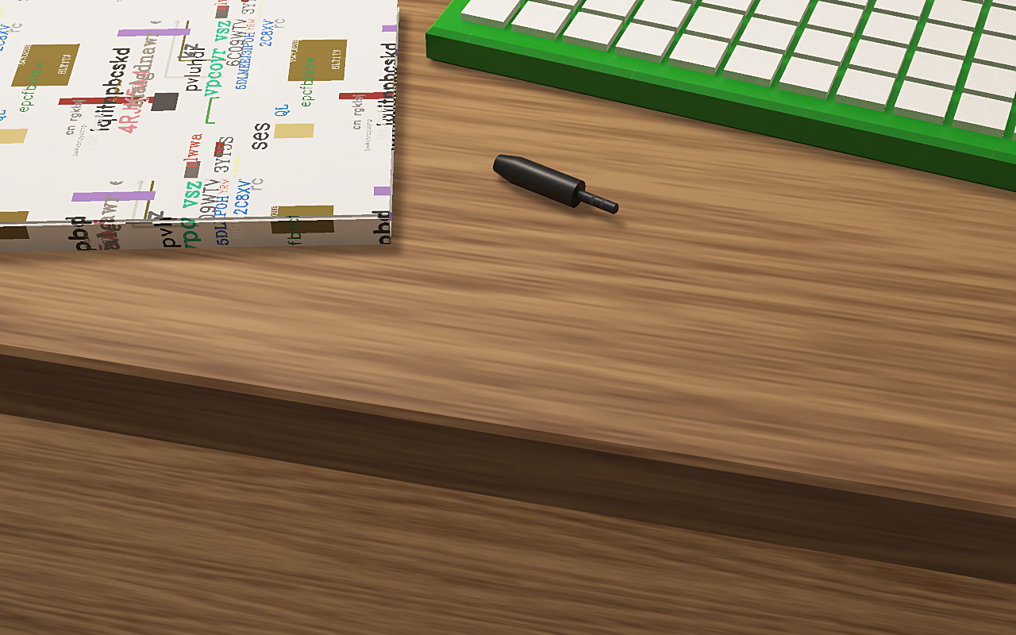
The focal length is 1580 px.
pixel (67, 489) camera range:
141.6 centimetres
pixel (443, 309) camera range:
46.2 centimetres
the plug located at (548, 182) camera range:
49.5 centimetres
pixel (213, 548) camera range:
136.6 centimetres
